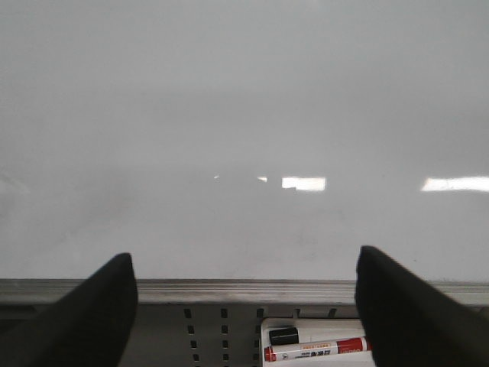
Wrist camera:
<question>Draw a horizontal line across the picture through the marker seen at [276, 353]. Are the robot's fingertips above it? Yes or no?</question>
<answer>Yes.</answer>
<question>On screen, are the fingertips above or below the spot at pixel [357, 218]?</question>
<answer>Below.</answer>
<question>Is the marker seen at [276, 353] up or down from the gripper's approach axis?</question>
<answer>Down.</answer>
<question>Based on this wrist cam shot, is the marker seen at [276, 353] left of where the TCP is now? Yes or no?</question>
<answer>No.</answer>
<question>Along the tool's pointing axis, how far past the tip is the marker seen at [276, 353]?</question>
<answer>About 20.6 centimeters.</answer>
